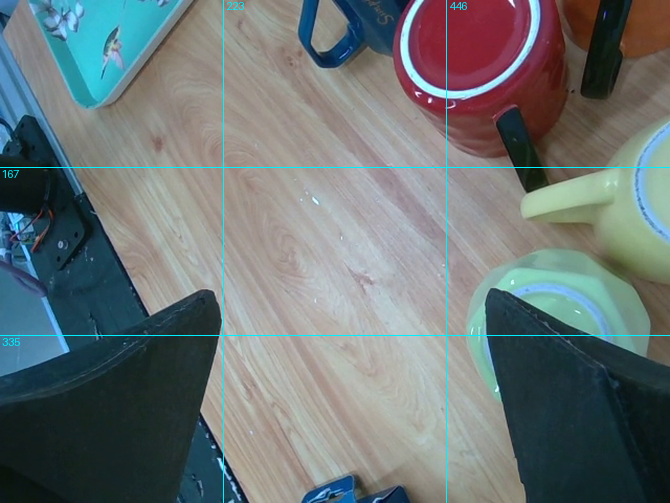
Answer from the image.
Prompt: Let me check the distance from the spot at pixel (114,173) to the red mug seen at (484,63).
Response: About 410 mm.

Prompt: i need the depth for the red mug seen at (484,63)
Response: About 214 mm.

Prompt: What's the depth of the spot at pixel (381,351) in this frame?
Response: About 327 mm.

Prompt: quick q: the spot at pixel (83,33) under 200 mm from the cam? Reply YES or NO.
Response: NO.

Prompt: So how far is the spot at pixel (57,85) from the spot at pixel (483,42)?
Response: About 530 mm.

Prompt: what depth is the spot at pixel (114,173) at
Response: About 486 mm.

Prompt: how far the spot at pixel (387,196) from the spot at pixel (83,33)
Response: About 430 mm.

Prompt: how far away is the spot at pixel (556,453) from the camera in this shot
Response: About 95 mm.

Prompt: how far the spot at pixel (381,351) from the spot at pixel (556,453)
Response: About 234 mm.

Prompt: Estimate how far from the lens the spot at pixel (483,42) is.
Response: About 215 mm.

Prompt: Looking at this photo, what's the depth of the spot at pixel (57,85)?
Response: About 545 mm.

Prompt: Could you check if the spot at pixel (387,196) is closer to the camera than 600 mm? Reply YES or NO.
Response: YES.

